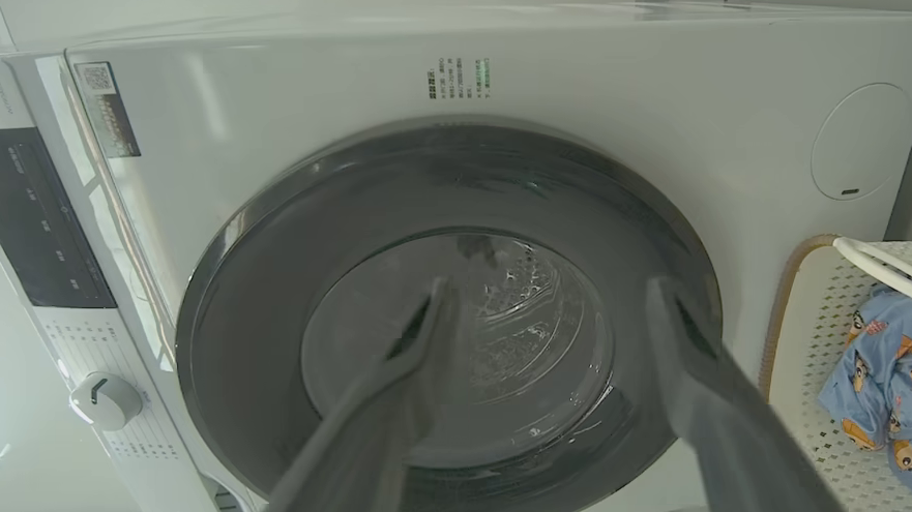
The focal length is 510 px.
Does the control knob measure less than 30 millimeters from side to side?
no

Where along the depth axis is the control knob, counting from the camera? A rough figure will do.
433 millimeters

